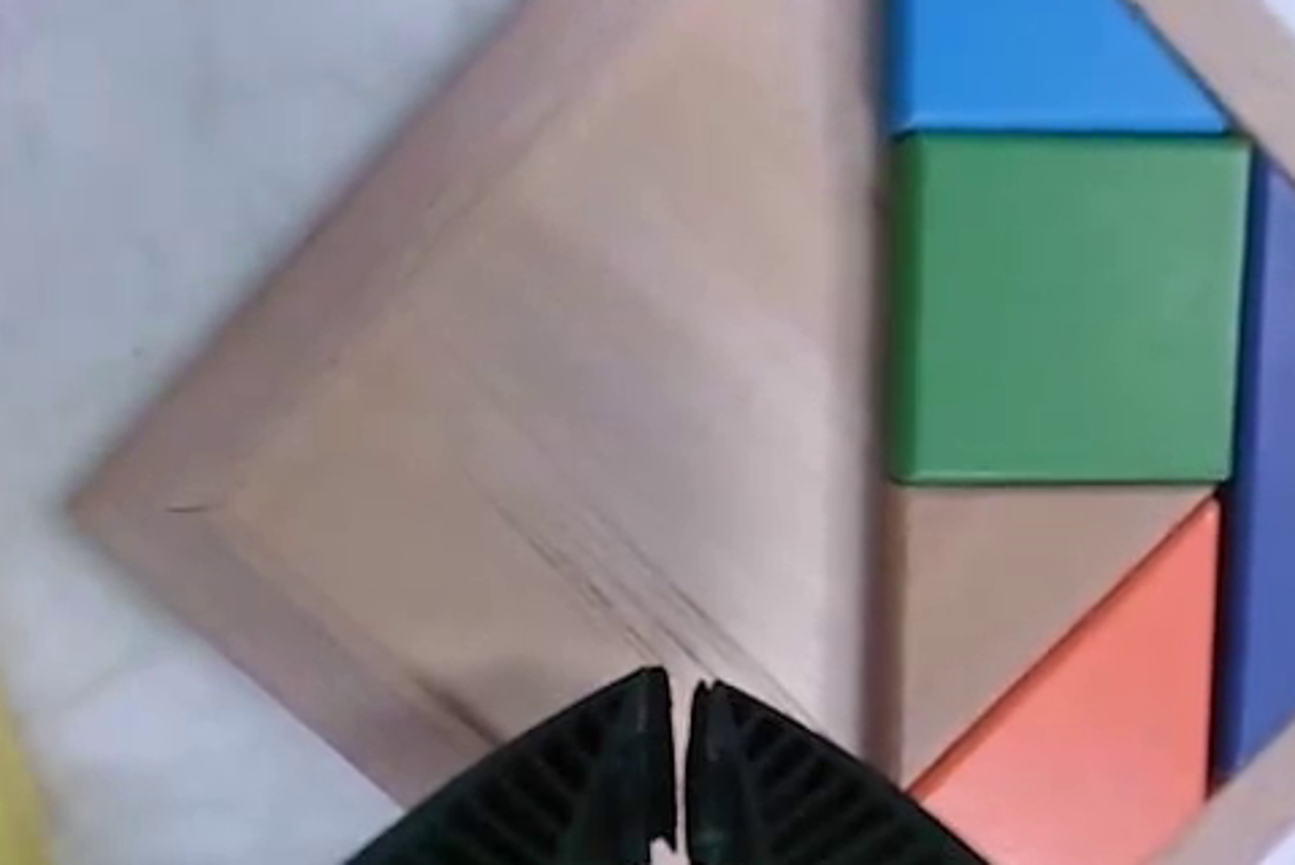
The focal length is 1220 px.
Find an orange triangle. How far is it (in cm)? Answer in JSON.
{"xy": [1076, 776], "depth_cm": 13.2}
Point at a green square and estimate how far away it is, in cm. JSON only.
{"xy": [1066, 264], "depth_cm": 12.5}
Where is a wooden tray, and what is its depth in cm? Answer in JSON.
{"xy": [529, 440], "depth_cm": 13.0}
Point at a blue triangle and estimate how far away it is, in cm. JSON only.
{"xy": [1011, 33], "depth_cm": 12.2}
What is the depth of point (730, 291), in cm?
13.0
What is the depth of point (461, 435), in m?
0.130
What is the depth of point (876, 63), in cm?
12.7
